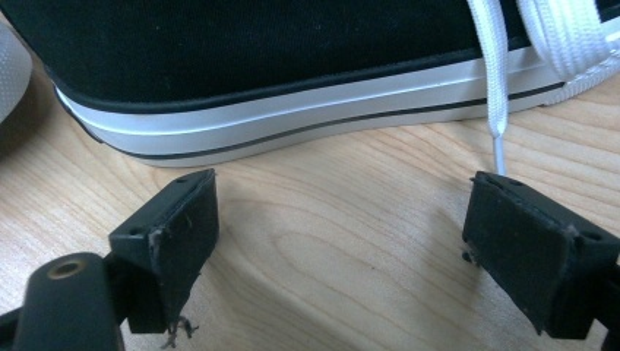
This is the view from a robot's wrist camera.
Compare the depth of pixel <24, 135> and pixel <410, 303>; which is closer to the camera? pixel <410, 303>
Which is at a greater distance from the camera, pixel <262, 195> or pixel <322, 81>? pixel <262, 195>
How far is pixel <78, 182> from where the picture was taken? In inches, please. 5.7
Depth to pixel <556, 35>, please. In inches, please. 3.6
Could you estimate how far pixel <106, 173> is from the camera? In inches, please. 5.8
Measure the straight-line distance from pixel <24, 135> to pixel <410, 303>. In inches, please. 7.7
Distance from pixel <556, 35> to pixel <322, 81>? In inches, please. 2.8
